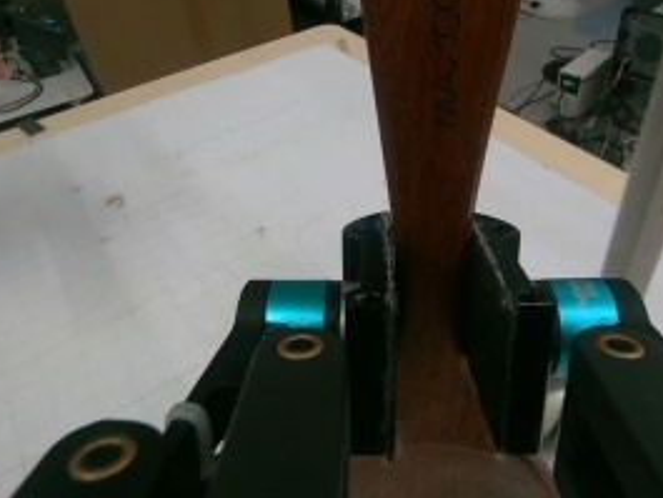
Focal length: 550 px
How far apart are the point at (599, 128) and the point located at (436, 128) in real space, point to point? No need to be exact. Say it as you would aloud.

One hundred eighty-three centimetres.

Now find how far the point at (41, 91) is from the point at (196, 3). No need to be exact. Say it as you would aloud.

Sixty-four centimetres.

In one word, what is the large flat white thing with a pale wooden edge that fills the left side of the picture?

Table

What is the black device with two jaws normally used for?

Gripping and holding objects

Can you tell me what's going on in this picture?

A black robotic gripper with bright blue parts holds a brown wooden item with dark lettering above a white surface, with cables and equipment in the background.

